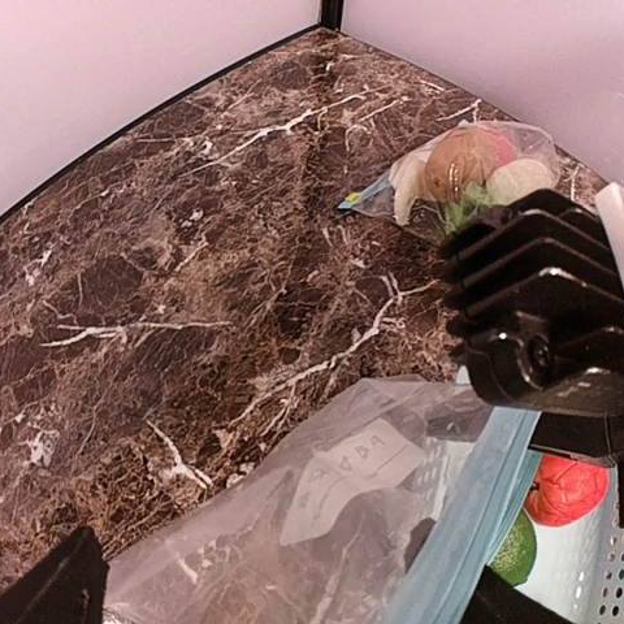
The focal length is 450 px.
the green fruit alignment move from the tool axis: Right 16.9 cm, down 15.0 cm.
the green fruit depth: 22.0 cm.
